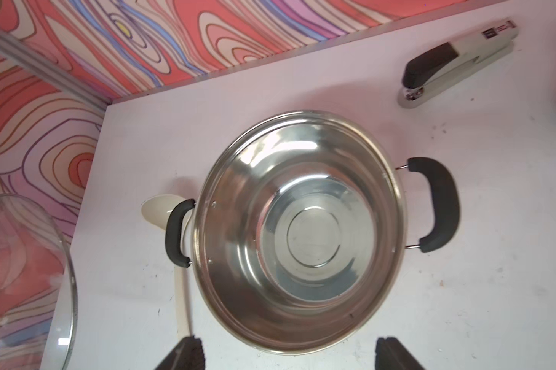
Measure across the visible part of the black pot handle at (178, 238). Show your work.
Real size ≈ 8.2 cm
Opposite edges: (176, 265), (181, 202)
Apparent size = √((181 - 176)² + (265 - 202)²) = 63 px
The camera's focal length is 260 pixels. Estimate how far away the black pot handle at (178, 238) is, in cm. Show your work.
Distance from the camera = focal length × real size / apparent size = 260 × 8.2 / 63 = 33.8 cm
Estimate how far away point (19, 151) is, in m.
0.592
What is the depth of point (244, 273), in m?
0.383
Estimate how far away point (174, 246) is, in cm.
34.5
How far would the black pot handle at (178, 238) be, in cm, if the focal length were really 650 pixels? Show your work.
Distance from the camera = focal length × real size / apparent size = 650 × 8.2 / 63 = 84.6 cm
